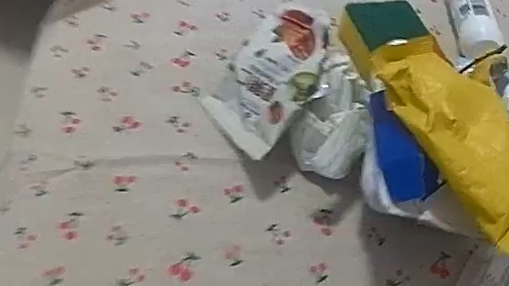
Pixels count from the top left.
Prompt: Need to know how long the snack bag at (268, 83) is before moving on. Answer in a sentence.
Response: Judging from the image, the snack bag at (268, 83) is about 9.9 centimetres long.

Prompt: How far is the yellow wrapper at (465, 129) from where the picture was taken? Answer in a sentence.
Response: The distance from the camera to the yellow wrapper at (465, 129) comes out to 24.4 centimetres.

